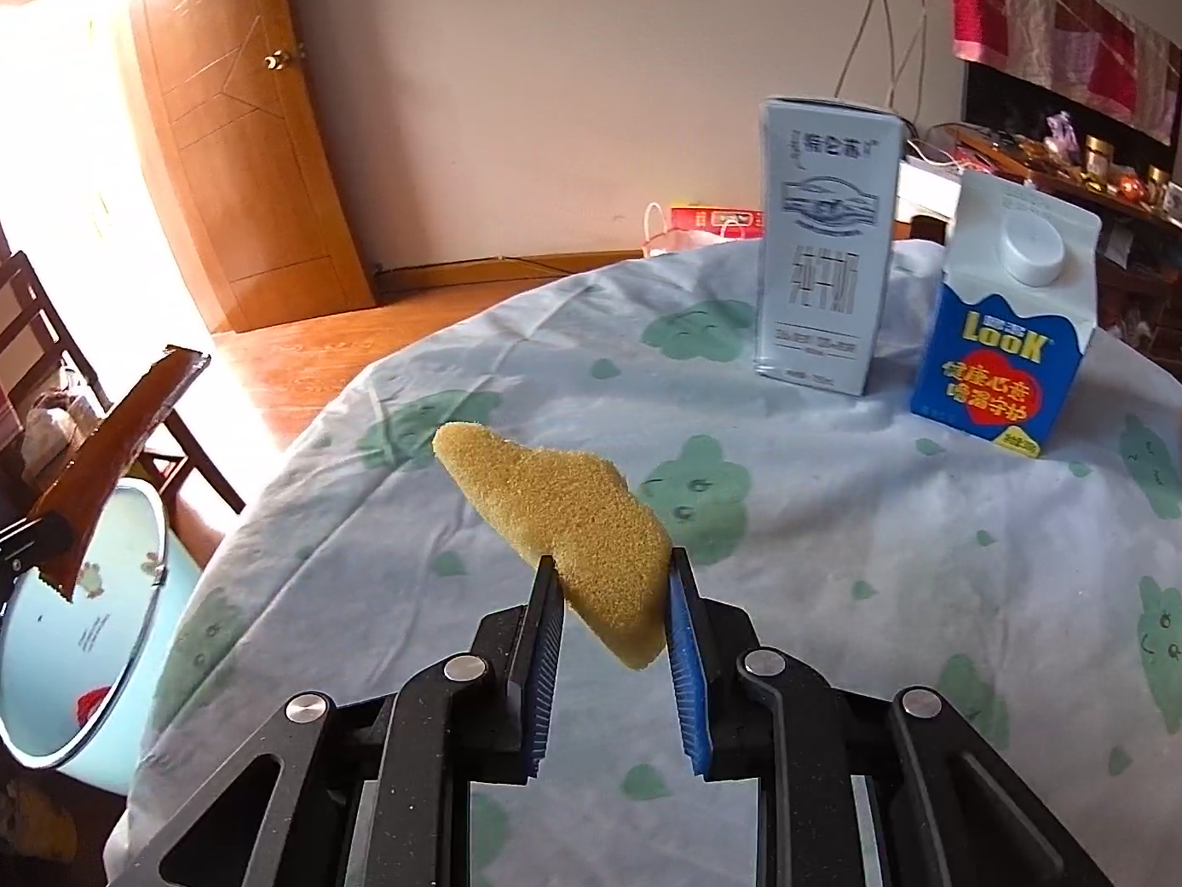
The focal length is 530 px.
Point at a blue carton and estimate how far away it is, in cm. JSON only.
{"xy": [1006, 321], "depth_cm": 16.4}
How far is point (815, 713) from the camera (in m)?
0.062
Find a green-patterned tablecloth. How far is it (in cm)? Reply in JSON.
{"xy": [869, 560], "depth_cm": 16.4}
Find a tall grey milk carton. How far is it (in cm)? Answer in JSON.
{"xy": [827, 245], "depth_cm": 18.9}
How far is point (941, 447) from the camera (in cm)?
19.5
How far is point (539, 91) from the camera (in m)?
1.271
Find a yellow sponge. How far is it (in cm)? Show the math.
Location: (562, 509)
Edges: (528, 562), (620, 474)
Apparent size = √((620 - 528)² + (562 - 474)²) = 127 px
True size ≈ 3.1 cm
Depth = focal length × true size / apparent size = 530 × 3.1 / 127 = 12.9 cm
